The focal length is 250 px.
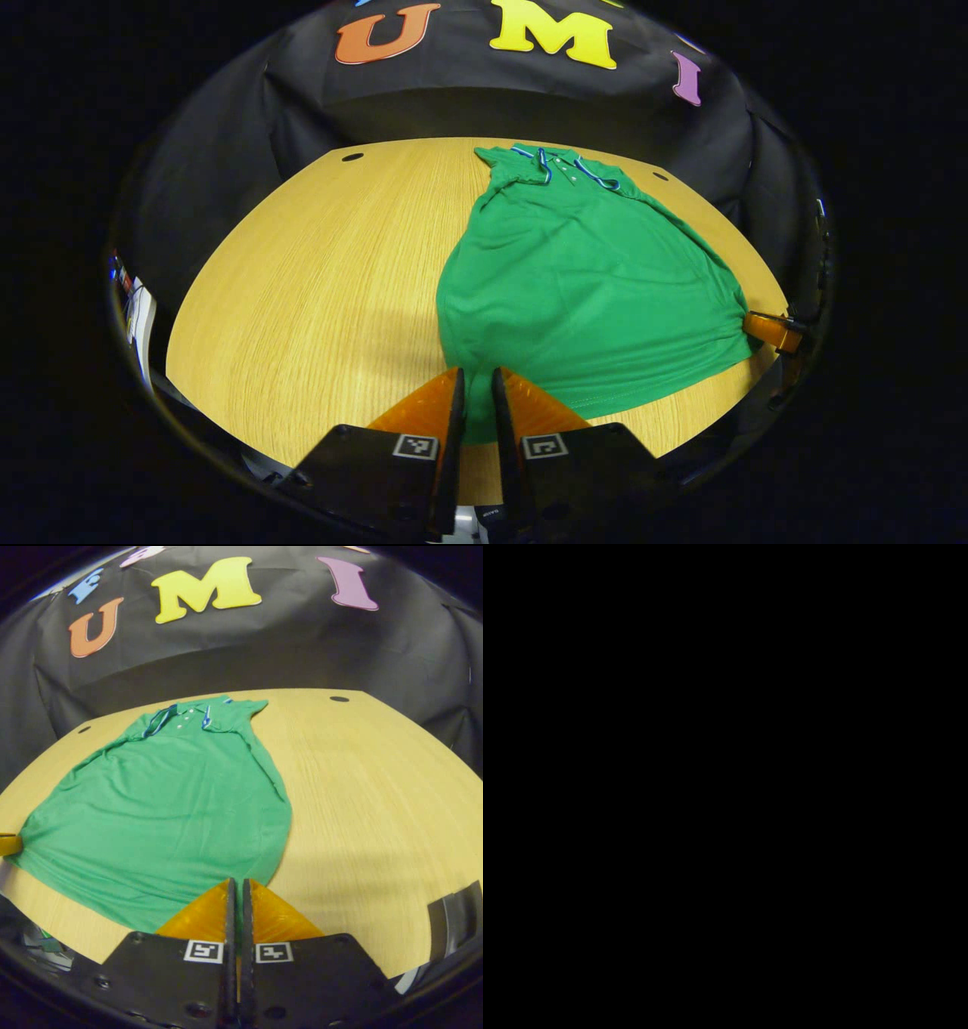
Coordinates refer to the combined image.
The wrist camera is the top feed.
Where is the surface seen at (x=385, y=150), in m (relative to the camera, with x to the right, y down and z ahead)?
(-0.230, -0.348, 0.467)

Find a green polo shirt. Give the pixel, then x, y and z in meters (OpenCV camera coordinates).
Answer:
(574,279), at (0.080, 0.001, 0.198)

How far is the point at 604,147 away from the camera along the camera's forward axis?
21.38 inches

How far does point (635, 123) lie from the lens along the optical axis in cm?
44.3

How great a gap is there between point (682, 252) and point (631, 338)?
191mm

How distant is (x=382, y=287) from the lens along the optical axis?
192 mm

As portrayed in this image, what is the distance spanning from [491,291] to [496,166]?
0.890 feet

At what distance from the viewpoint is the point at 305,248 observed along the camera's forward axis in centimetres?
22.0

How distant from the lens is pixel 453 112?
47.4cm

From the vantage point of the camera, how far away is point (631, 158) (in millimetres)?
559

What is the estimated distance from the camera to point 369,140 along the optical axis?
0.514 meters

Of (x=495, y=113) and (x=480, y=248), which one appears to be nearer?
(x=480, y=248)

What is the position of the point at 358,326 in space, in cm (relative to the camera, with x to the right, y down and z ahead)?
(-9.4, 4.2, 16.4)

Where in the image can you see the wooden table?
(318,264)

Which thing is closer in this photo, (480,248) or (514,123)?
(480,248)

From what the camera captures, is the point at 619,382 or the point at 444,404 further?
the point at 619,382

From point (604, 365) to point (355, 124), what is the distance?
30.10 inches

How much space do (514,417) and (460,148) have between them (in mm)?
542

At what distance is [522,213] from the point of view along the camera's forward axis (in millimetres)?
266
